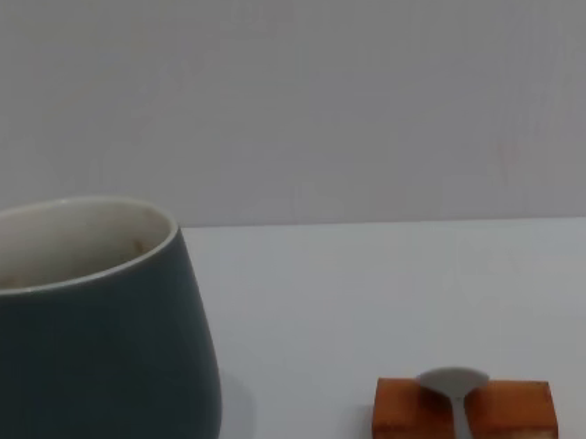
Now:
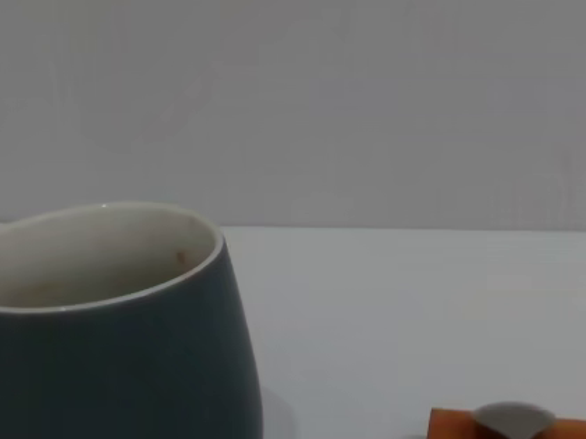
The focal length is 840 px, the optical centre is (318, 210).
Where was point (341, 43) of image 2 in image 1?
[285, 47]
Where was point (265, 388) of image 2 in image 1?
[223, 371]
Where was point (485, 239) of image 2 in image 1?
[428, 229]
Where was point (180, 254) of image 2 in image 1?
[138, 243]
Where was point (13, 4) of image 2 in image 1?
out of view
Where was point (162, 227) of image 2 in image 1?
[119, 218]
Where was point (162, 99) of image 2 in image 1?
[113, 105]
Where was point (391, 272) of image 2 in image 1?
[341, 263]
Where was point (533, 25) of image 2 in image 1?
[464, 25]
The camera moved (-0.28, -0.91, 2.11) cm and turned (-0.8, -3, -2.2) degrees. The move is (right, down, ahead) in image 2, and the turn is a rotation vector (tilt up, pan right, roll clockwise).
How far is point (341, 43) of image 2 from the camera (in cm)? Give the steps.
In image 1: (285, 47)
Lens distortion: small
Without the rotation = (285, 47) rotated by (0.8, 3, 2.2) degrees = (335, 35)
Disparity in y = 35 − 43 = -8 px, too small to triangulate
Estimated depth ≈ 44.3 cm
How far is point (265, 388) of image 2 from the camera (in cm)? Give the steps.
In image 1: (223, 371)
Lens distortion: small
Without the rotation = (223, 371) rotated by (0.8, 3, 2.2) degrees = (262, 355)
Disparity in y = 355 − 388 = -33 px
Pixels from centre = 355 − 210 = 145 px
Depth = (focal length × move down − pixels from centre × move ahead) ÷ disparity = (840 × (-0.91) − 145 × 2.11) ÷ (-33) = (-764.4 − 305.95) ÷ (-33) = -1070.35 ÷ (-33) = 32.4 cm
